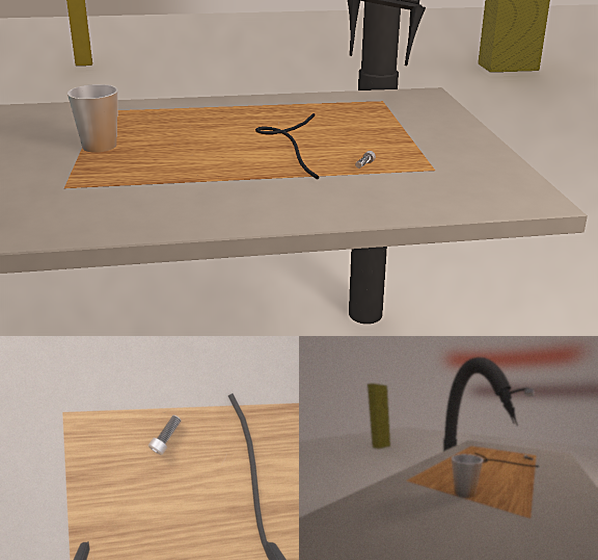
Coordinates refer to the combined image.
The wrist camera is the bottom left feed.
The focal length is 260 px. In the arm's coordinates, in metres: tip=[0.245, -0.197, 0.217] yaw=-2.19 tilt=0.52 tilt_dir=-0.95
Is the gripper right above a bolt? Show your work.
Bolt: at (164, 436)
Spot straight below the gripper: (140, 507)
Error right in the picture ≈ 0.025 m
Error up in the picture ≈ 0.077 m
Picture right, in the arm's axes = (cos(yaw), sin(yaw)) = (cos(-2.19), sin(-2.19)) = (-0.580, -0.814)
Picture up, in the arm's axes = (-sin(yaw), cos(yaw)) = (0.814, -0.580)
Move = error right × picture right + error up × picture up = 0.025 × (-0.580, -0.814) + 0.077 × (0.814, -0.580) = (0.048, -0.065) m
Target = tip + move = (0.245, -0.197) + (0.048, -0.065) = (0.293, -0.262) m
Length of the move = √(0.048² + (-0.065)²) = 0.081 m
Lined up (within 0.02 m)? 0.081 ≥ 0.02, so no
